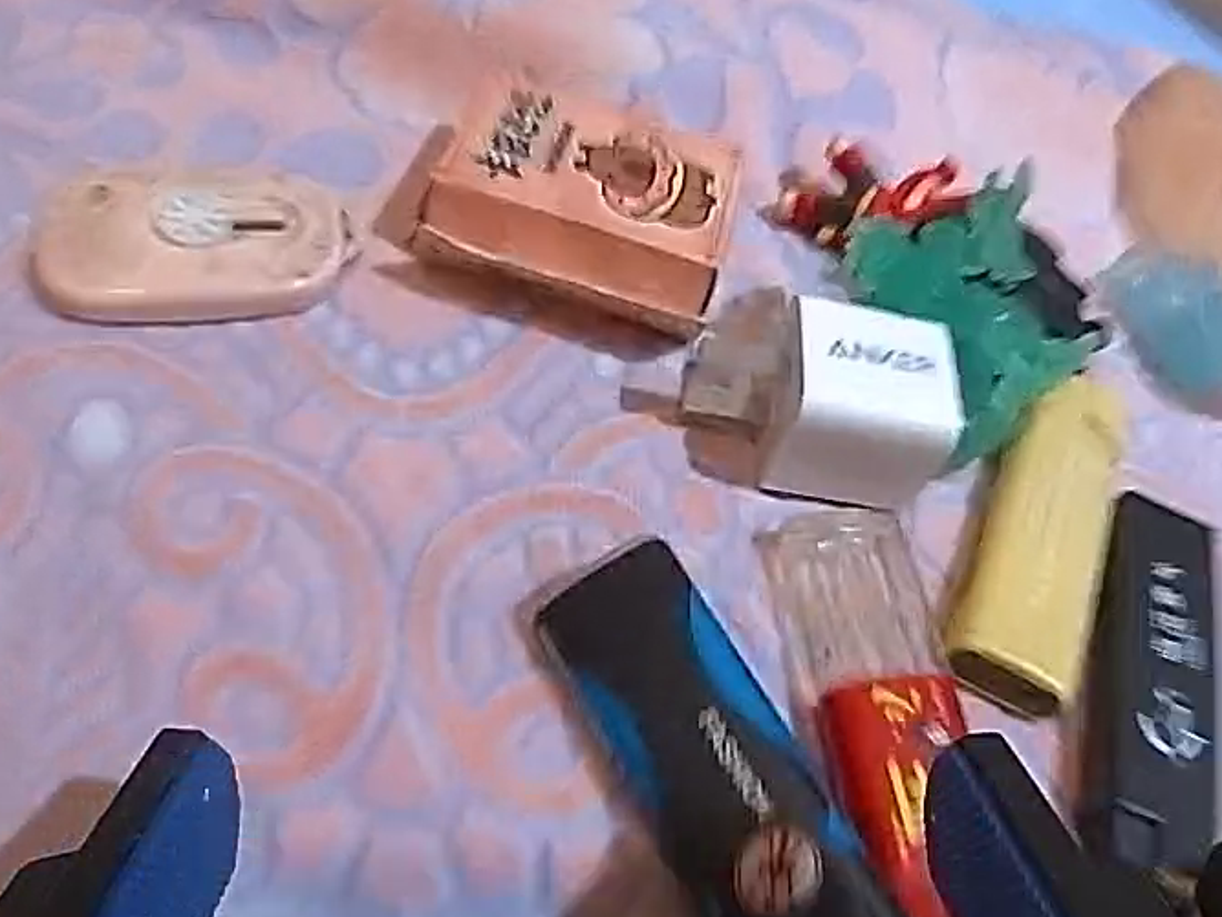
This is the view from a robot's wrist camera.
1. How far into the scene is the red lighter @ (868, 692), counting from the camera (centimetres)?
About 15.7 cm.
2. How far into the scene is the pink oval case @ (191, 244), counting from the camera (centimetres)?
About 18.4 cm.
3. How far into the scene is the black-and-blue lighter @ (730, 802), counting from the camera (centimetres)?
About 13.9 cm.
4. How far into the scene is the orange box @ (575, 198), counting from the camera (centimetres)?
About 19.7 cm.
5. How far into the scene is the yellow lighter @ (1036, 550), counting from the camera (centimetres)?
About 18.0 cm.
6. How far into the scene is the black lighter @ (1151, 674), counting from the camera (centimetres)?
About 16.7 cm.
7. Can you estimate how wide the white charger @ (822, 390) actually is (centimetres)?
Maybe 3.4 cm.
